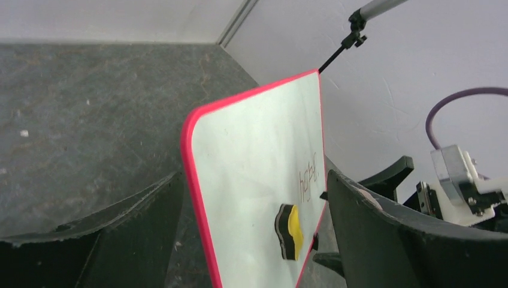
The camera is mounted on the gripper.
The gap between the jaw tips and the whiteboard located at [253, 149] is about 10cm.
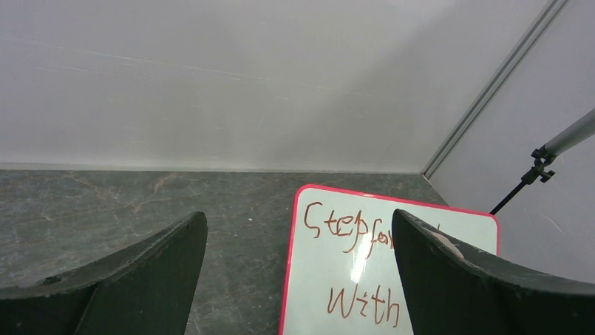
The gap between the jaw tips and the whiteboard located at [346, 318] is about 38cm.
